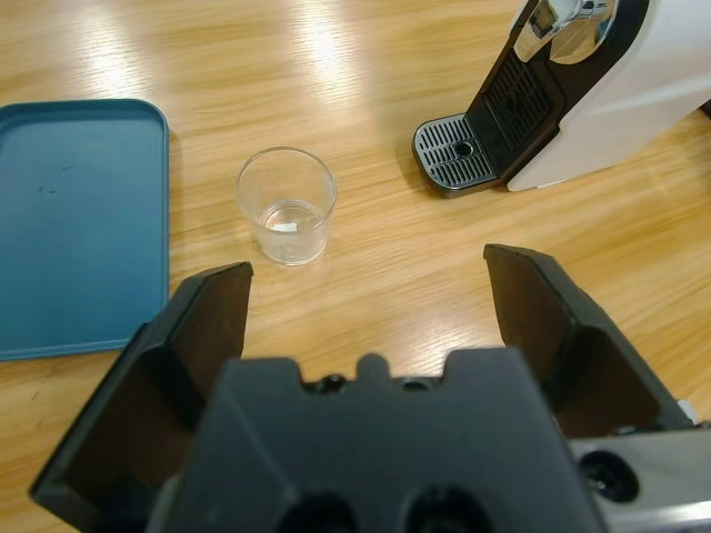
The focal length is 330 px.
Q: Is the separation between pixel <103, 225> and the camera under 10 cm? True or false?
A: false
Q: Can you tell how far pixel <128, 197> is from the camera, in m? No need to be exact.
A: 0.30 m
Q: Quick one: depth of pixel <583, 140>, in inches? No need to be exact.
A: 12 in
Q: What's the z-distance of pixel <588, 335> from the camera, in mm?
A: 76 mm
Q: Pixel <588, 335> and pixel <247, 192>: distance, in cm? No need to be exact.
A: 25 cm
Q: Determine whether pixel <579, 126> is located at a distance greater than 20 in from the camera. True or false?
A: false
